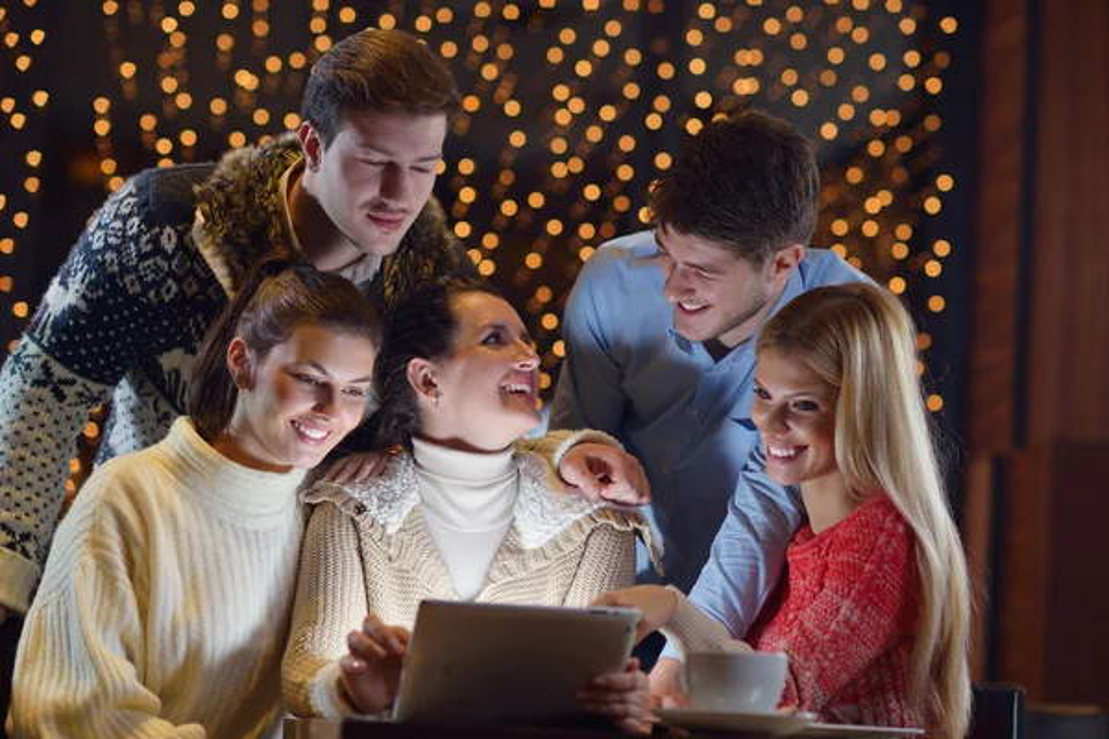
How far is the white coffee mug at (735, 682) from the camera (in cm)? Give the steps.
Edges: (684, 681), (786, 681)
Physical span ≈ 9.2 cm
Span in the image = 786 − 684 = 102 px
Focal length ≈ 1740 px
Depth = focal length × physical span ÷ span in the image = 1740 × 9.2 ÷ 102 = 156.9 cm
